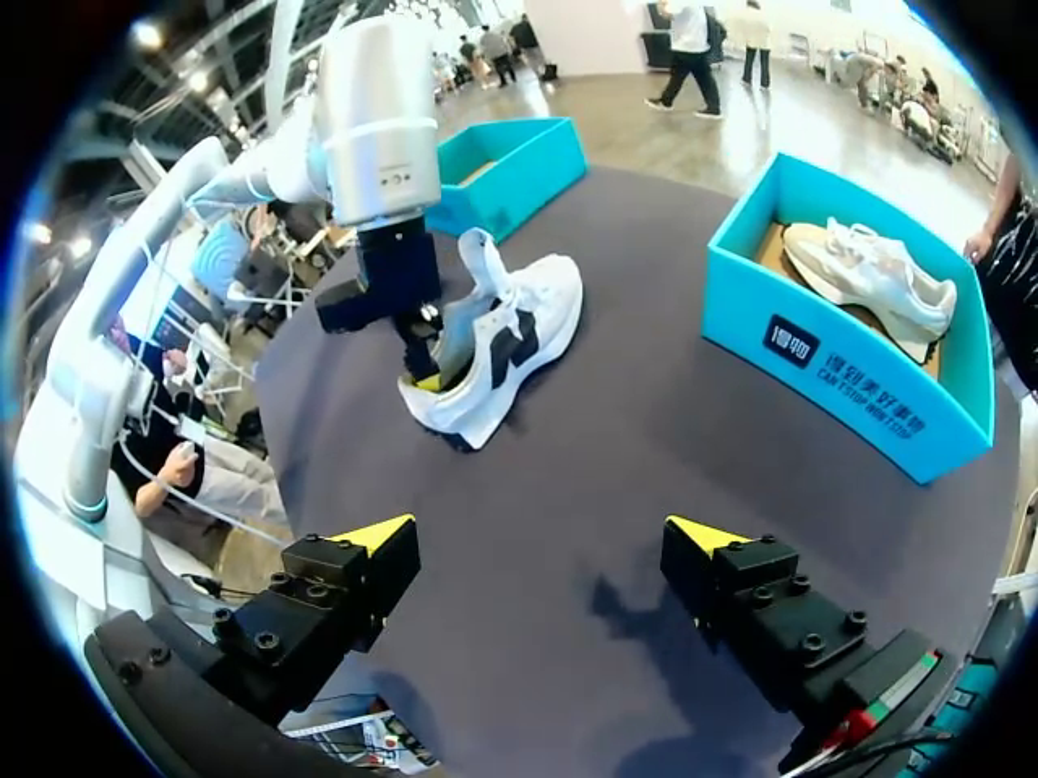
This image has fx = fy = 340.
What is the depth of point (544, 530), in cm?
34.6
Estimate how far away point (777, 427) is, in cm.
30.8
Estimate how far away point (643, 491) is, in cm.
33.1
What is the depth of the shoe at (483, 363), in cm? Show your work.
Actual size ≈ 21.9 cm
Opposite edges: (451, 437), (525, 268)
Size in pixels = sqrt((525 - 451)^2 + (437 - 268)^2) = 184 px
Depth = focal length * actual size / size in pixels = 340 * 21.9 / 184 = 40.5 cm
